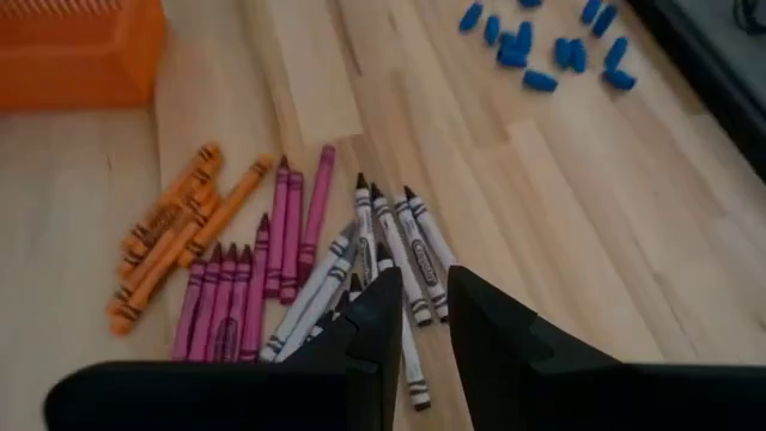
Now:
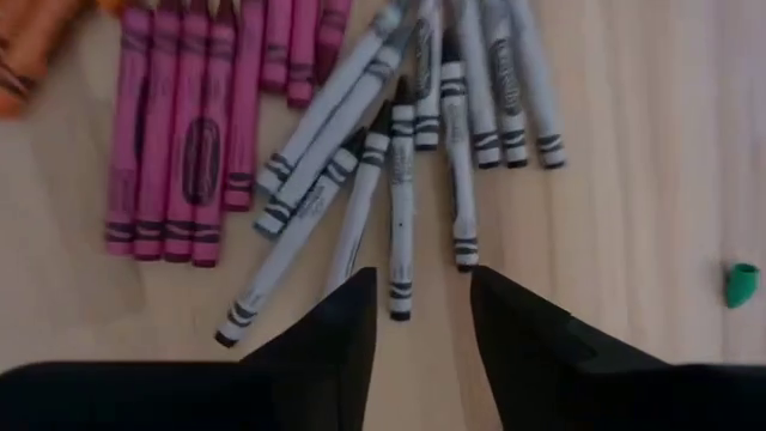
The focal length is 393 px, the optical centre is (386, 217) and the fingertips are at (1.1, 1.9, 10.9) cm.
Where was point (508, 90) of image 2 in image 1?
[425, 270]
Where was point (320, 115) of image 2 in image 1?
[300, 306]
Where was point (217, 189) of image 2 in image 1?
[234, 361]
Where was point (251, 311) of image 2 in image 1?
out of view
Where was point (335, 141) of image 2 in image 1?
[312, 322]
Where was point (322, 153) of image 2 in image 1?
[303, 331]
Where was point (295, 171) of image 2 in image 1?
[285, 345]
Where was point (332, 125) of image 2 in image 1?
[308, 311]
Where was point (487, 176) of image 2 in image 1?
[427, 332]
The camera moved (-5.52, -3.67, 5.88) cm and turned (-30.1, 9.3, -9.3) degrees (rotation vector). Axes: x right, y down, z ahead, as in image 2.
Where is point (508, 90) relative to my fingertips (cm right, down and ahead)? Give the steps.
In image 1: (425, 270)
Lens distortion: small
Corrected for the turn = (425, 270) rotated by (30.1, -9.3, 9.3) degrees = (369, 56)
Disparity in x = 369 − 508 = -139 px
Pixels from centre = 369 − 386 = -17 px
Depth = (focal length × move right − pixels from centre × move ahead) ÷ disparity = (393 × (-5.52) − (-17) × 5.88) ÷ (-139) = (-2169.36 − (-99.96)) ÷ (-139) = -2069.4 ÷ (-139) = 14.9 cm
Right of the camera = (x − centre x) × depth ÷ focal length = (508 − 386) × 14.9 ÷ 393 = 4.6 cm
Down from the camera = (y − centre y) × depth ÷ focal length = (90 − 217) × 14.9 ÷ 393 = -4.8 cm
Offset = (right, down, depth) − fingertips = (4.6, -4.8, 14.9) − (1.1, 1.9, 10.9) = (3.5, -6.7, 4.0) cm
Between the fingers? no
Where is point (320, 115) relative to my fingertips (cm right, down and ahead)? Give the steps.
In image 1: (300, 306)
Lens distortion: small
Corrected for the turn = (300, 306) rotated by (30.1, -9.3, 9.3) degrees = (228, 71)
Disparity in x = 228 − 320 = -92 px
Pixels from centre = 228 − 386 = -158 px
Depth = (focal length × move right − pixels from centre × move ahead) ÷ disparity = (393 × (-5.52) − (-158) × 5.88) ÷ (-92) = (-2169.36 − (-929.04)) ÷ (-92) = -1240.32 ÷ (-92) = 13.5 cm
Right of the camera = (x − centre x) × depth ÷ focal length = (320 − 386) × 13.5 ÷ 393 = -2.3 cm
Down from the camera = (y − centre y) × depth ÷ focal length = (115 − 217) × 13.5 ÷ 393 = -3.5 cm
Offset = (right, down, depth) − fingertips = (-2.3, -3.5, 13.5) − (1.1, 1.9, 10.9) = (-3.4, -5.4, 2.6) cm
Between the fingers? no
